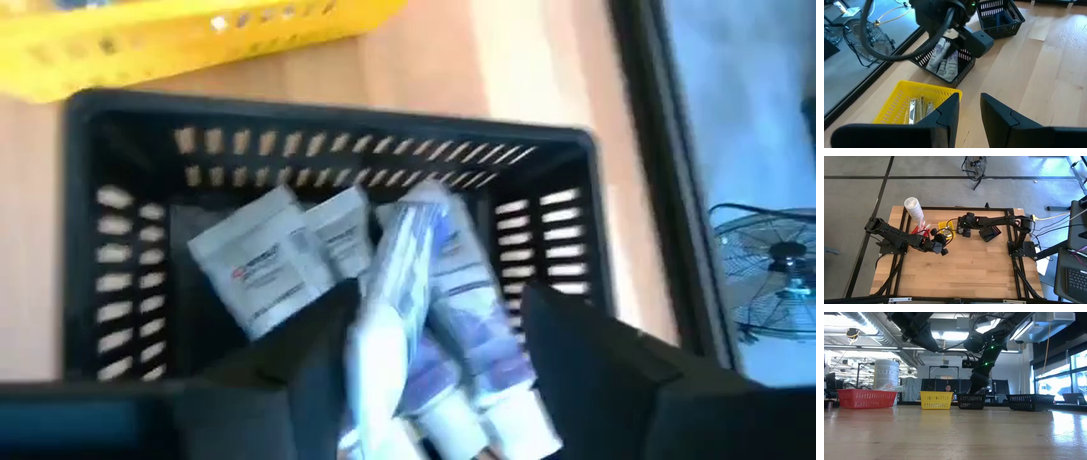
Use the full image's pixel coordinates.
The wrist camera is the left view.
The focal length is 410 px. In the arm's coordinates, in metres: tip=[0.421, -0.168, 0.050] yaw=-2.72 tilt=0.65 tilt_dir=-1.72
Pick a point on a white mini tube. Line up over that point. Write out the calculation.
White mini tube: pixel (388, 325)
Spot straight below the gripper: (373, 299)
Offset right in the picture: about -0.020 m, after correcting for the viewing angle (in raw pixels, the point is right of the landing spot)
Offset up in the picture: about -0.006 m
Picture right, in the arm's axes = (cos(yaw), sin(yaw)) = (cos(-2.72), sin(-2.72)) = (-0.912, -0.409)
Picture up, in the arm's axes = (-sin(yaw), cos(yaw)) = (0.409, -0.912)
Move = offset right * picture right + offset up * picture up = -0.020 * (-0.912, -0.409) + (-0.006) * (0.409, -0.912) = (0.016, 0.014) m
Goal = tip + move = (0.421, -0.168) + (0.016, 0.014) = (0.437, -0.154) m
Length of the move = sqrt(0.016^2 + 0.014^2) = 0.021 m
Already lined up (within 0.02 m)? 0.021 >= 0.02, so no
